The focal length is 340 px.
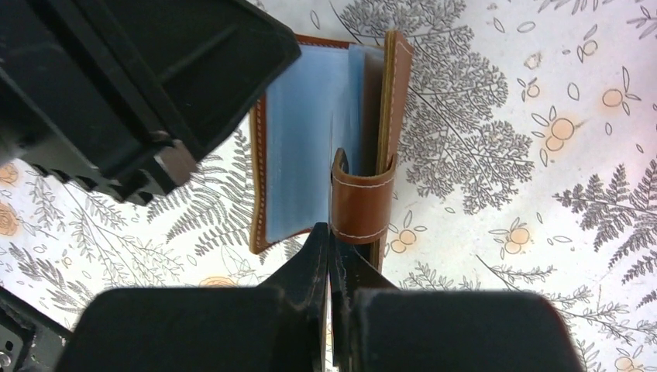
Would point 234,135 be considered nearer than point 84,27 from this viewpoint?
No

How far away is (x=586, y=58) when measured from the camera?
0.154 meters

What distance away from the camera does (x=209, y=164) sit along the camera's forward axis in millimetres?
202

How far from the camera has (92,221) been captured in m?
0.229

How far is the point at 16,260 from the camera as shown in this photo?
9.90 inches

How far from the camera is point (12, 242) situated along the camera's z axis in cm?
24.7

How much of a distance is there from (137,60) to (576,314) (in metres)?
0.243

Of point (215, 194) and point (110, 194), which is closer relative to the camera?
point (110, 194)

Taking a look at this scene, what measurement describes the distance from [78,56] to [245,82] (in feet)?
0.180

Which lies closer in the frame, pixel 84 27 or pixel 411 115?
pixel 84 27

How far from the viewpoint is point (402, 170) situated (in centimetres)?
18.4

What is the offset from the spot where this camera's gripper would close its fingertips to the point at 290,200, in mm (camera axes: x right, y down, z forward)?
(-22, -12, 39)

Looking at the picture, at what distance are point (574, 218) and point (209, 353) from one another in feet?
0.666

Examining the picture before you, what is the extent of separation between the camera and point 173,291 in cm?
3.4

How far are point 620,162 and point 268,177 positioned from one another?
0.179 metres

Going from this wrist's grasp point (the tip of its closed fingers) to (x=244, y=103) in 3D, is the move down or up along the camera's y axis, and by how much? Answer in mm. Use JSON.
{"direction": "up", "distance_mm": 48}

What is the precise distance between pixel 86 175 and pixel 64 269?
237 mm

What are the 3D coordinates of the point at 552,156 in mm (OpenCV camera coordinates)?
(112, -17, 169)

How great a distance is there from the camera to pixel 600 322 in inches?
7.57

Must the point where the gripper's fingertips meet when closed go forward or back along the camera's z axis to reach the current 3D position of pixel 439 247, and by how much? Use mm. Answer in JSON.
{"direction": "forward", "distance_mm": 45}

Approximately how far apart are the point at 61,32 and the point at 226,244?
163 millimetres

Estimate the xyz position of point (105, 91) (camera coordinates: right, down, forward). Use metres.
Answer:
(-0.051, -0.022, 0.076)

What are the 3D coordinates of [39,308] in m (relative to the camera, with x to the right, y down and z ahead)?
(-0.233, 0.095, 0.264)

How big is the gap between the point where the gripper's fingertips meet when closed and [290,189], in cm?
4.6

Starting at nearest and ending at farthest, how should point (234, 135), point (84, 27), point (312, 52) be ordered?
point (84, 27)
point (312, 52)
point (234, 135)

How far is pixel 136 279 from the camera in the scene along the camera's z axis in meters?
0.238

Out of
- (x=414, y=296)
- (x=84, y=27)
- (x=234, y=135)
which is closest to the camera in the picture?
(x=414, y=296)
